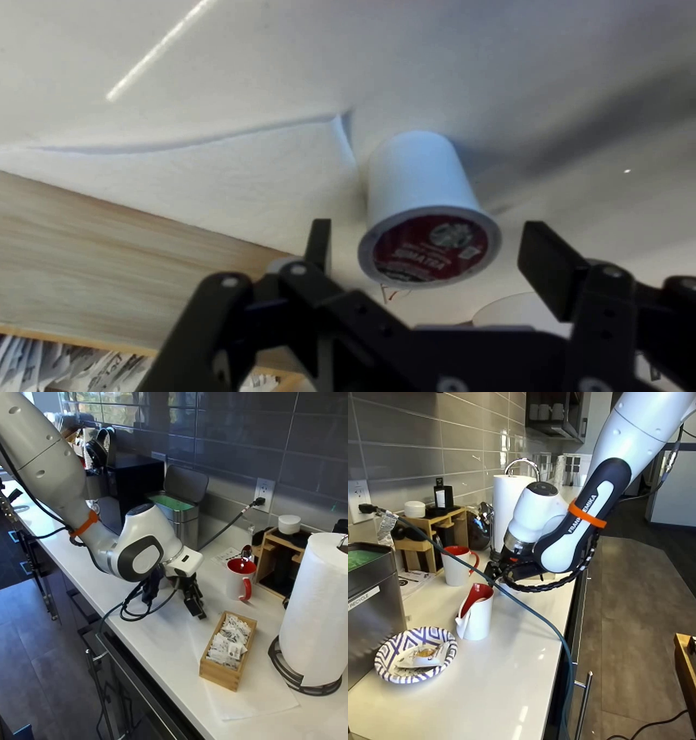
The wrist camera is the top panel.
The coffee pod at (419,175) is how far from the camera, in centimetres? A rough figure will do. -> 13 cm
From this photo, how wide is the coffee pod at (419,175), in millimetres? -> 44 mm
